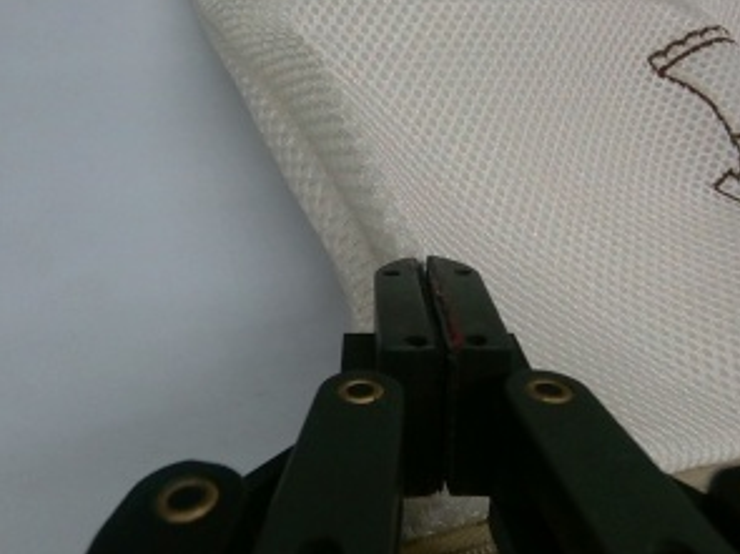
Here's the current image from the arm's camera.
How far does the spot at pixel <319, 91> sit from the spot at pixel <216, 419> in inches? Roughly 3.9in
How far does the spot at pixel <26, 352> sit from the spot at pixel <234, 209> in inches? Roughly 2.7in
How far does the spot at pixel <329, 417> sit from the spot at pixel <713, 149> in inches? Roughly 7.9in
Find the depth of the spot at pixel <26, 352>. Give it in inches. Roughly 5.5in
